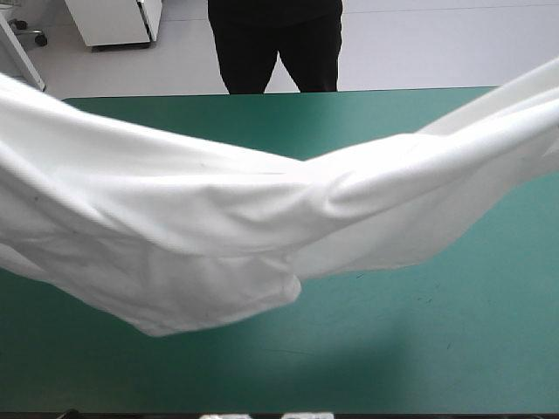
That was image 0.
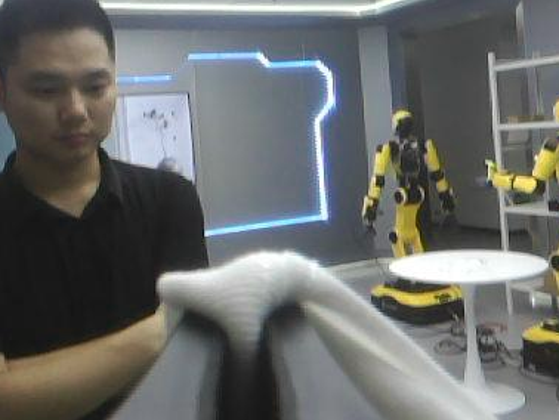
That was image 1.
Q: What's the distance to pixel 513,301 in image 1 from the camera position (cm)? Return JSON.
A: {"estimate_cm": 503.9}
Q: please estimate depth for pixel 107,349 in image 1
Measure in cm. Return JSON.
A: {"estimate_cm": 98.8}
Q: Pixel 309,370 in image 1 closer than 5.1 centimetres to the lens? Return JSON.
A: {"estimate": false}
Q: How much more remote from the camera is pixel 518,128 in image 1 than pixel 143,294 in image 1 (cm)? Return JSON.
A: {"estimate_cm": 376.0}
